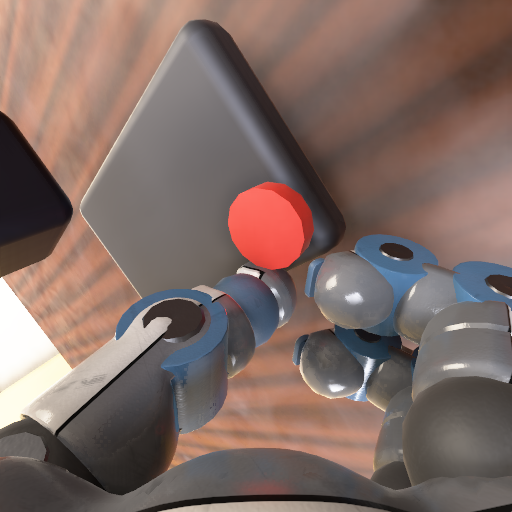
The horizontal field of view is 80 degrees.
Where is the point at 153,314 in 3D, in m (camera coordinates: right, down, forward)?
(-0.025, 0.014, 0.073)

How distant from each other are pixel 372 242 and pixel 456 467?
0.056 meters

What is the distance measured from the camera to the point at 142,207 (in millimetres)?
140

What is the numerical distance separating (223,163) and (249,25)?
6.7 centimetres

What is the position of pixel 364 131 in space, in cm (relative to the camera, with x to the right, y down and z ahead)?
(4.3, -5.0, 12.1)

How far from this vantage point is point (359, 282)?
0.242 ft

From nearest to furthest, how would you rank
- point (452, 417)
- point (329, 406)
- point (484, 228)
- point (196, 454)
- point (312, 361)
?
point (452, 417) → point (312, 361) → point (484, 228) → point (329, 406) → point (196, 454)

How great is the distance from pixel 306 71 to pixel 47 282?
385mm

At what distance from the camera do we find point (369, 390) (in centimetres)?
9.2

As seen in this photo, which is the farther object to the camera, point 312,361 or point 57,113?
point 57,113

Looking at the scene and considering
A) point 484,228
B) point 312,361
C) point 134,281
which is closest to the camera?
point 312,361

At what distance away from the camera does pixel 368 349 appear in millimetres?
92

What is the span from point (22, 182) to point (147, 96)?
0.177ft

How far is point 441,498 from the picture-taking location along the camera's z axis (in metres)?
0.037

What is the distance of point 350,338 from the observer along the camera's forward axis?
96 millimetres

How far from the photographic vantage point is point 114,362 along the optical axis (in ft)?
0.198

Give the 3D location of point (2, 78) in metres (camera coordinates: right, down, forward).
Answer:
(-0.197, -0.138, 0.234)

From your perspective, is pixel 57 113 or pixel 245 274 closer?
pixel 245 274

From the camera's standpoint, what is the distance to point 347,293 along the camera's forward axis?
74 millimetres

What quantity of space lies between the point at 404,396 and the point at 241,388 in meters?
0.186

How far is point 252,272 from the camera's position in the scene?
0.097 m

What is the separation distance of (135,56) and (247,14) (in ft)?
0.237

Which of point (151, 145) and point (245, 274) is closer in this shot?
point (245, 274)
